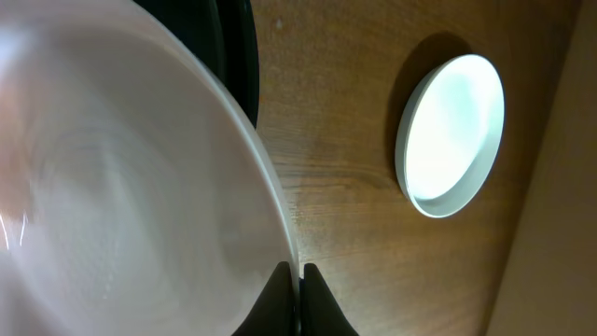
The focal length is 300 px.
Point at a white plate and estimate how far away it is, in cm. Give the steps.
Location: (452, 117)
Edges: (423, 213), (475, 55)
Size in the image = √((475 − 423)² + (213 − 55)²) = 166 px
Actual size ≈ 18.7 cm
Distance = focal length × actual size / size in the image = 300 × 18.7 / 166 = 33.8 cm
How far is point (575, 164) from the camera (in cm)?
51.4
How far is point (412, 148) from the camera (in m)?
0.336
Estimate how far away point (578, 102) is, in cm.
51.5
